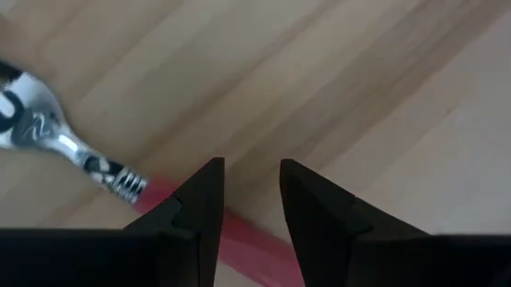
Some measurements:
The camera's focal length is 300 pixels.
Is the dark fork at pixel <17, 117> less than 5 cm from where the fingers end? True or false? false
